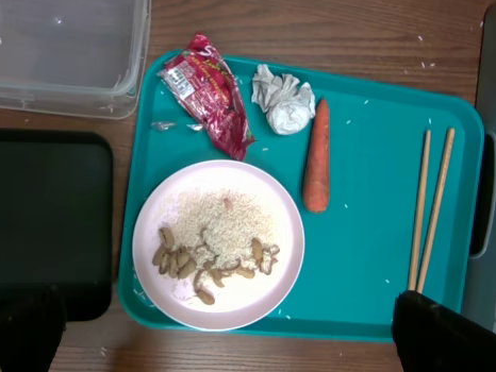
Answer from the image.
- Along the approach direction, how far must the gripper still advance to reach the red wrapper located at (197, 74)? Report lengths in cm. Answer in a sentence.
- The forward distance from the fingertips along the tool axis to the red wrapper located at (197, 74) is 30.8 cm.
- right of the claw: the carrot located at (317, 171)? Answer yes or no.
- Yes.
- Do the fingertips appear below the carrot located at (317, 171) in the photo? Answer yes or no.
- Yes.
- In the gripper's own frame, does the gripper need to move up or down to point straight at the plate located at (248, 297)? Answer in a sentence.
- In the gripper frame, pointing straight at the plate located at (248, 297) requires the gripper to move down.
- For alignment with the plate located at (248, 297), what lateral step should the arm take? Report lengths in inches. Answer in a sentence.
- With respect to the gripper tips, the lateral displacement of the plate located at (248, 297) is 0.8 in to the right.
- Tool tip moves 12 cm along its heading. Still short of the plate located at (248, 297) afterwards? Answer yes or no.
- Yes.
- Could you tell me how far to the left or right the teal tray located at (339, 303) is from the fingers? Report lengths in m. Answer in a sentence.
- The TCP must translate sideways to align with the teal tray located at (339, 303), by 0.132 m to the right.
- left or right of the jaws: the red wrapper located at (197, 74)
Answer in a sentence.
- Measured against the claw, the red wrapper located at (197, 74) lies left.
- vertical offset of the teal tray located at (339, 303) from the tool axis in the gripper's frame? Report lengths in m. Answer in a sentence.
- The up/down offset of the teal tray located at (339, 303) from the tool axis, in the tool frame, is 0.242 m down.
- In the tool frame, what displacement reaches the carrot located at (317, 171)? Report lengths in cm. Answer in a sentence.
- The hand-frame displacement from the fingertips to the carrot located at (317, 171) is 9.7 cm to the right, 8.6 cm down and 27.8 cm forward.
